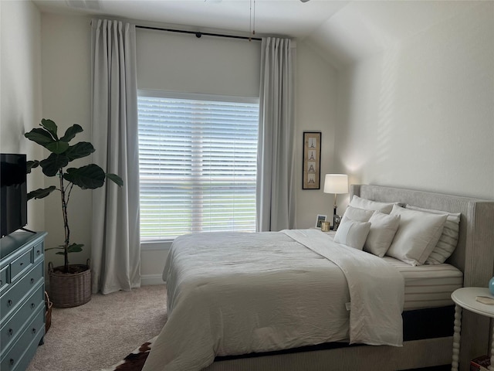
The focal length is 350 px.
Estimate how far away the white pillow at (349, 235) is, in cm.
292.7
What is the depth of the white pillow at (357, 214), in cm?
326.6
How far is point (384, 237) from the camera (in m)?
2.82
